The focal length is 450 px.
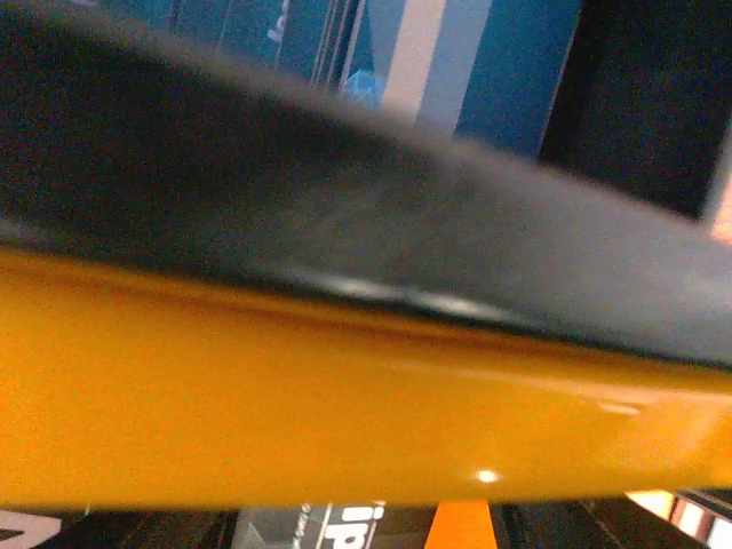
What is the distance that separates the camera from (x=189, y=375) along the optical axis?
4.1 cm

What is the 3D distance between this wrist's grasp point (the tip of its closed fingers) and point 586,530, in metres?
0.047

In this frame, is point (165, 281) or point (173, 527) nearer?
point (165, 281)

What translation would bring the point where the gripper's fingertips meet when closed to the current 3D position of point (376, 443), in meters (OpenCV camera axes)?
(0.000, -0.017, -0.048)

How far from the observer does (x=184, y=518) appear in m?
0.066

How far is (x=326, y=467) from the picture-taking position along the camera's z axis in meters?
0.046

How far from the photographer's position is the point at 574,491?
0.180 ft

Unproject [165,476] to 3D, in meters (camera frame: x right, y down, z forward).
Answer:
(-0.019, 0.019, 0.042)

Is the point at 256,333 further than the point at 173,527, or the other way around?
the point at 173,527

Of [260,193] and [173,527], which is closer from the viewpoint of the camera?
[260,193]

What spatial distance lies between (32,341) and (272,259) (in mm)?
21

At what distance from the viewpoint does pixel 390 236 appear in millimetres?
43

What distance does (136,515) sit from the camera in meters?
0.056

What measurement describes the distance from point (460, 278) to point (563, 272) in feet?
0.040

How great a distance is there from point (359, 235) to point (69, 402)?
3.0 centimetres

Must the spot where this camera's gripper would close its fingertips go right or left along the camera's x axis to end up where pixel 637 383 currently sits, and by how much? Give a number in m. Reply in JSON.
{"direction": "right", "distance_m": 0.032}

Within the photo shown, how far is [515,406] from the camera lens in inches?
1.96

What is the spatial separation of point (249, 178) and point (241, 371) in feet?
0.058

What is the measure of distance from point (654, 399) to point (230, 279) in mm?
53

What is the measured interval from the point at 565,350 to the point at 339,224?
3.0 centimetres

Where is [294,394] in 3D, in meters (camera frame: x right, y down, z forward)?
(-0.007, 0.011, 0.044)

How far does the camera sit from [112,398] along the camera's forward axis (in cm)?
4.0

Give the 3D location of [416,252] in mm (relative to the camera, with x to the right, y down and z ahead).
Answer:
(5, -2, 44)

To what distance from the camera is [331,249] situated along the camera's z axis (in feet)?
0.137
